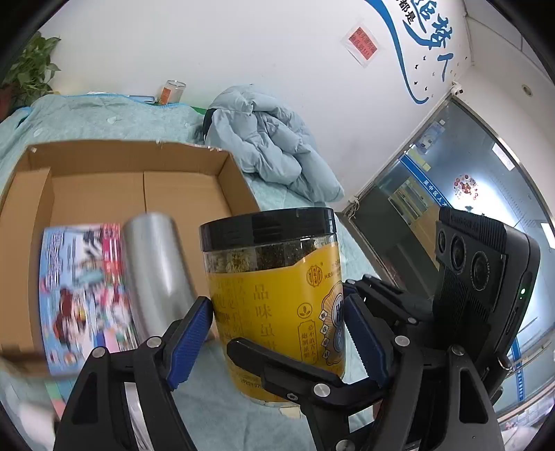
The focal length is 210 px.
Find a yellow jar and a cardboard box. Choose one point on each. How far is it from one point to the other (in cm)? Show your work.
Yellow jar: at (272, 265), depth ≈ 9.6 cm
Cardboard box: at (124, 190), depth ≈ 31.3 cm
Gap in the image plane ≈ 29.9 cm
Depth gap = 31.3 − 9.6 = 21.7 cm
Straight-line distance = √(gap in the image plane² + depth gap²) = √(29.9² + 21.7²) = 36.9 cm
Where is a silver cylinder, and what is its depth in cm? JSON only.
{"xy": [159, 285], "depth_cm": 19.5}
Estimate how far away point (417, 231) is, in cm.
208.0
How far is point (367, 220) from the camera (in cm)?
252.5
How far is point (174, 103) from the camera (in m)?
0.63
